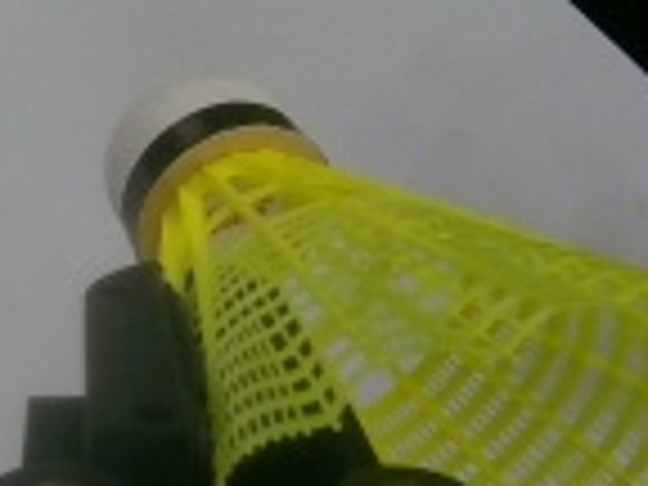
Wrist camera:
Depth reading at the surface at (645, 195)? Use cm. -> 48.2
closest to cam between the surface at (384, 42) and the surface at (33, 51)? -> surface at (33, 51)
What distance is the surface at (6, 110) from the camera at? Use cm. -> 30.8
